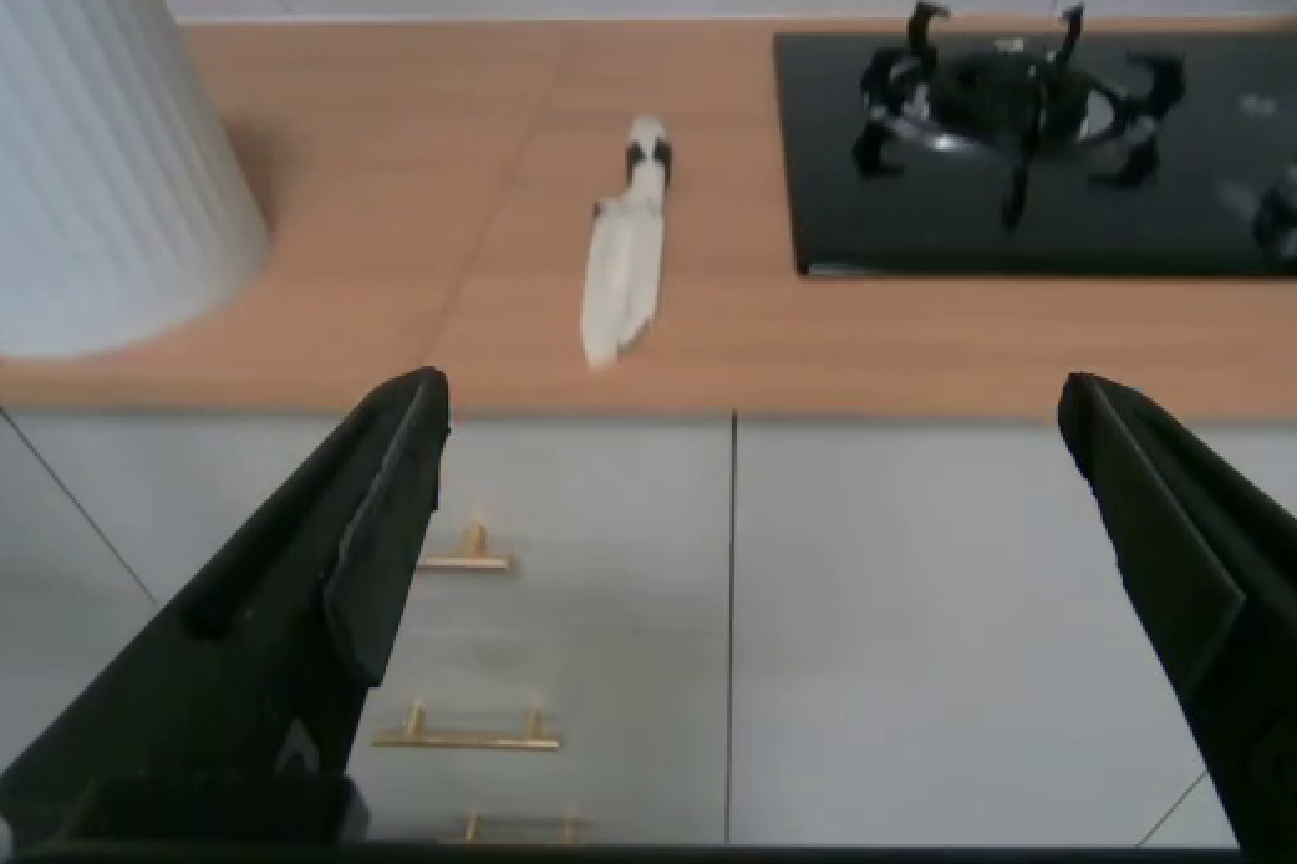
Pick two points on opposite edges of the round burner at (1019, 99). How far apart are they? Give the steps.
Actual size: about 11.6 cm
Edges: (929, 84), (1086, 110)
Apparent size = sqrt((1086 - 929)^2 + (110 - 84)^2) = 159 px
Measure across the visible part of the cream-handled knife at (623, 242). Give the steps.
Actual size: about 4.0 cm
Edges: (592, 239), (662, 246)
Apparent size = sqrt((662 - 592)^2 + (246 - 239)^2) = 70 px
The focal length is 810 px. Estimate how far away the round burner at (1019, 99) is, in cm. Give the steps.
Distance = focal length * actual size / apparent size = 810 * 11.6 / 159 = 59.1 cm
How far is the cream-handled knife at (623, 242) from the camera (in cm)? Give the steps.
Distance = focal length * actual size / apparent size = 810 * 4.0 / 70 = 46.3 cm
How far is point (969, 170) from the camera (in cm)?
53.6
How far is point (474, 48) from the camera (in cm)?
72.0
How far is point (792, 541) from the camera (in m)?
0.56
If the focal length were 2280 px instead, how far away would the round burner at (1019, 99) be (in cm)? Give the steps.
Distance = focal length * actual size / apparent size = 2280 * 11.6 / 159 = 166.3 cm
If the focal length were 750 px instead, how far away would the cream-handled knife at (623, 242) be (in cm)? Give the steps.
Distance = focal length * actual size / apparent size = 750 * 4.0 / 70 = 42.9 cm
